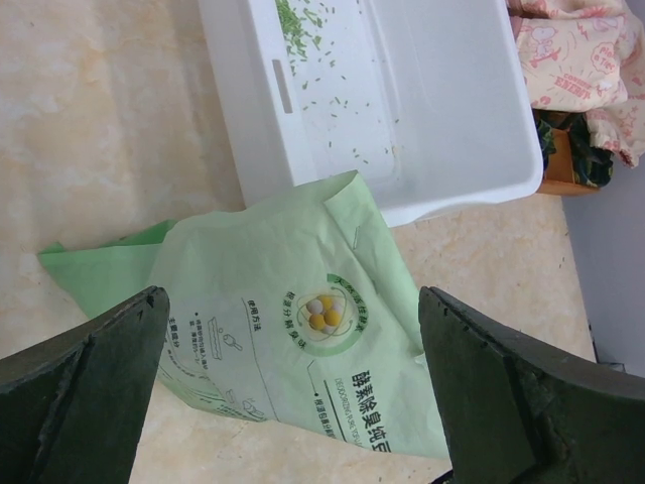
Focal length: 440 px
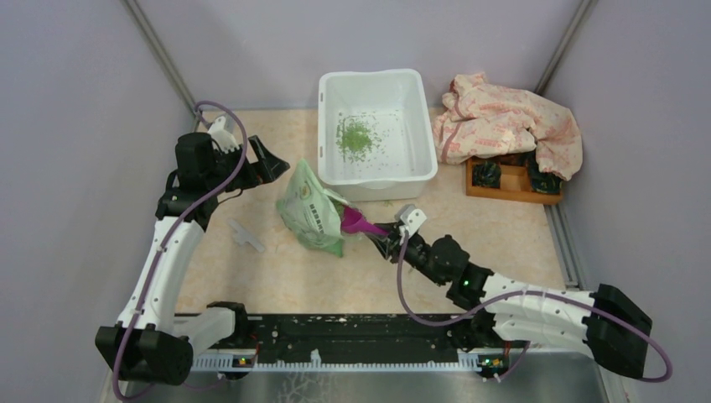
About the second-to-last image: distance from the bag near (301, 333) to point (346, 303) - 2.9 centimetres
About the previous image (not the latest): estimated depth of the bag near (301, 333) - 23.4 centimetres
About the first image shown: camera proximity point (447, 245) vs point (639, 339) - point (447, 245)
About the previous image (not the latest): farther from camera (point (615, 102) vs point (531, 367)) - point (615, 102)
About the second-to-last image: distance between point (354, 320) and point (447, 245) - 39.5 centimetres
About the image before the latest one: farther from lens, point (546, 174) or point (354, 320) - point (546, 174)
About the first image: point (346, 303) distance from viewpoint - 22.9 centimetres
